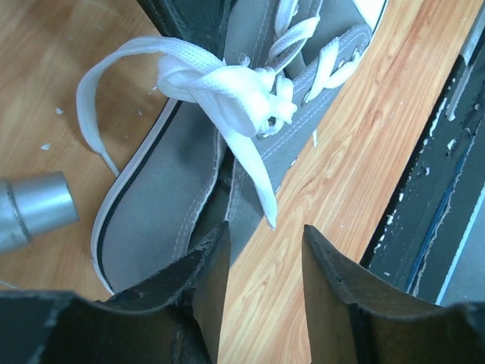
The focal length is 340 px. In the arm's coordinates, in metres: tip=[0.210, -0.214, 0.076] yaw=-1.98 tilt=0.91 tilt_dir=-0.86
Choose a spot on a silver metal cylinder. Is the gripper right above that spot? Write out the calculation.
Silver metal cylinder: pixel (1, 221)
Where the gripper would land: (250, 224)
Offset right in the image ≈ -0.099 m
Offset up in the image ≈ 0.005 m
Image right, in the arm's axes = (cos(yaw), sin(yaw)) = (cos(-1.98), sin(-1.98)) = (-0.398, -0.917)
Image up, in the arm's axes = (-sin(yaw), cos(yaw)) = (0.917, -0.398)
Move = offset right × image right + offset up × image up = -0.099 × (-0.398, -0.917) + 0.005 × (0.917, -0.398) = (0.044, 0.089) m
Goal = tip + move = (0.210, -0.214) + (0.044, 0.089) = (0.254, -0.125) m
Distance to move = √(0.044² + 0.089²) = 0.099 m
Lined up (within 0.02 m)? 0.099 ≥ 0.02, so no
